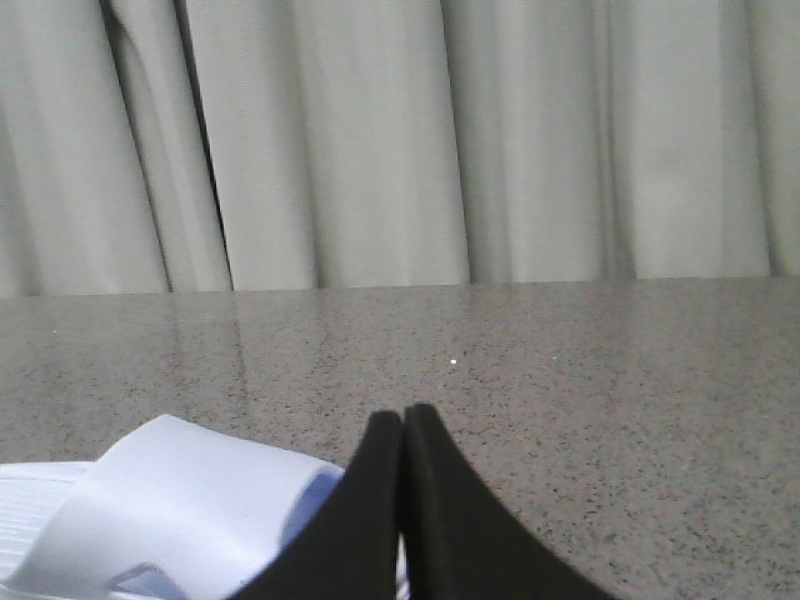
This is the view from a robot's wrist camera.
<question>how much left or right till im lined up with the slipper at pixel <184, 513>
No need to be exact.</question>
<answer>It's 8 cm to the left.</answer>
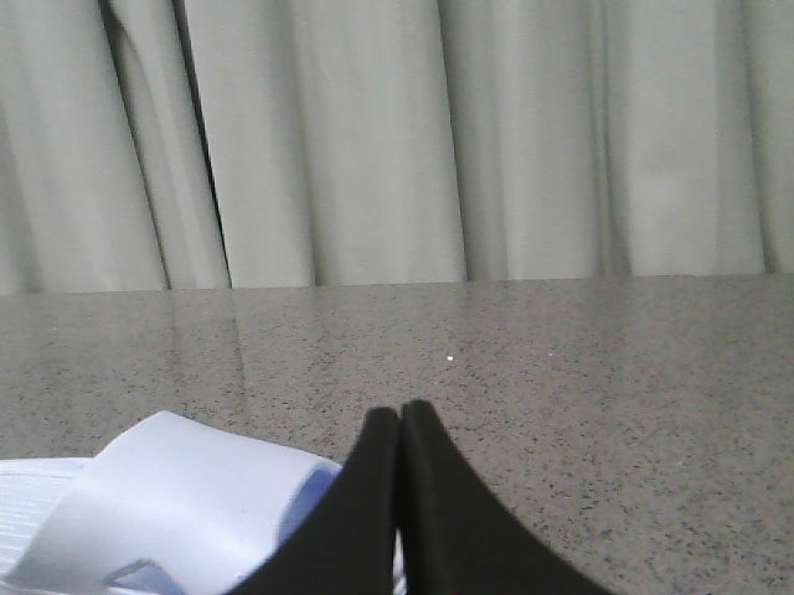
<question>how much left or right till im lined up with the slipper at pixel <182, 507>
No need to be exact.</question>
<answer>It's 8 cm to the left.</answer>
